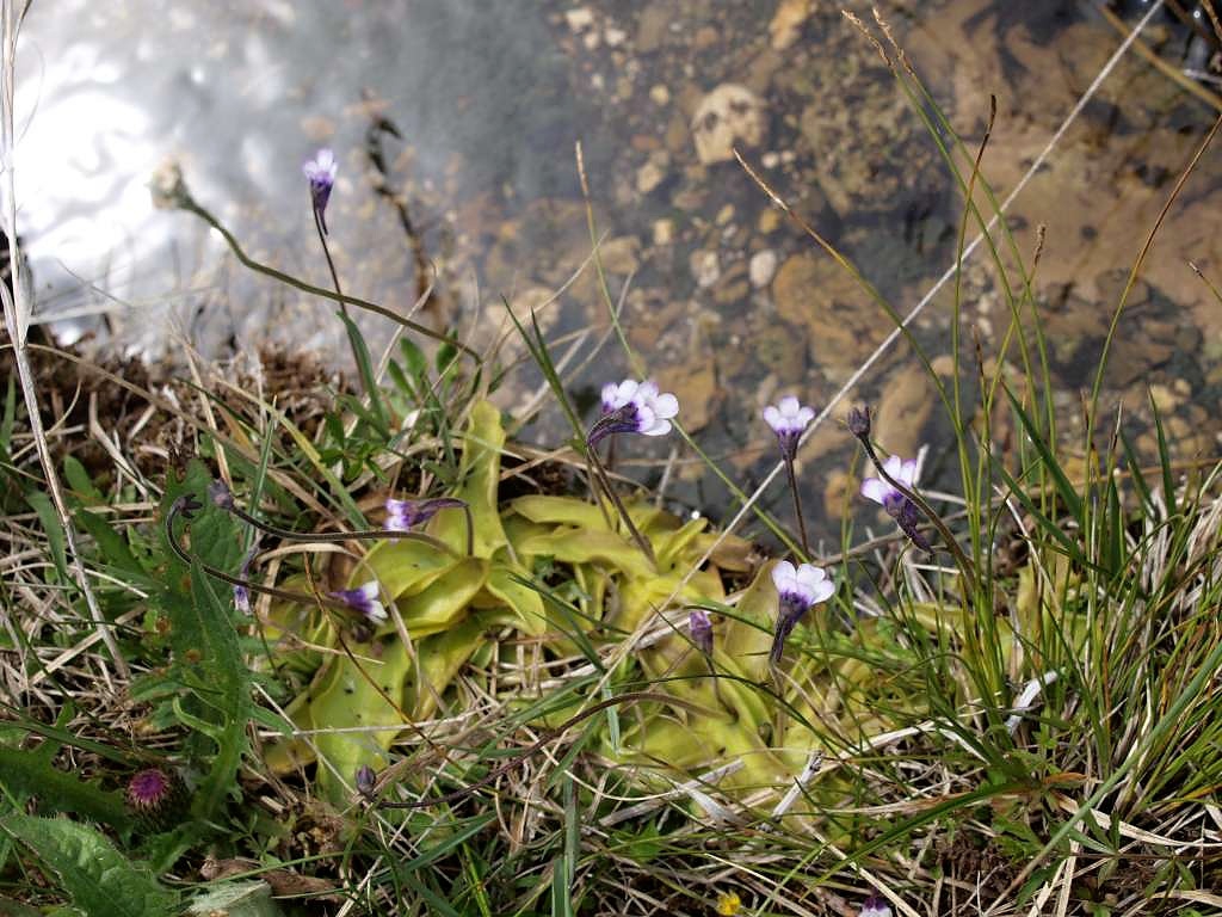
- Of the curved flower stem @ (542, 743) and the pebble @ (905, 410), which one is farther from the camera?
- The pebble is deeper.
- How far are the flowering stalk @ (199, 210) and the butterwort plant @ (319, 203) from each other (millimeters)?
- Looks like 41 mm.
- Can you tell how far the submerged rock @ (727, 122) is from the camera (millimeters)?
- Around 504 mm.
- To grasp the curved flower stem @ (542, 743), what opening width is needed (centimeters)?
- That'd be about 0.2 cm.
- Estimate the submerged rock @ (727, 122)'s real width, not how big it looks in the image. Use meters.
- I'd put it at 0.021 m.
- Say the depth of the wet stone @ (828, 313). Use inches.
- Close to 19.1 in.
